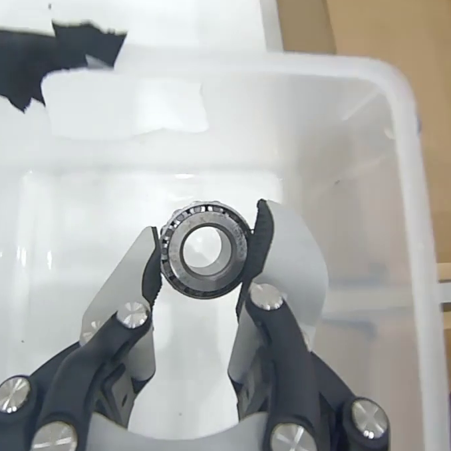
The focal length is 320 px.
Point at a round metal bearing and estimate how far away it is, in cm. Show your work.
Location: (215, 279)
Edge pixels: (205, 202), (205, 298)
Size in pixels = 298 - 202 = 96 px
Actual size ≈ 3.6 cm
Depth = focal length * actual size / size in pixels = 320 * 3.6 / 96 = 12.0 cm
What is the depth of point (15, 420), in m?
0.07
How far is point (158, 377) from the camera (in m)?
0.19
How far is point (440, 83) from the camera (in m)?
0.24
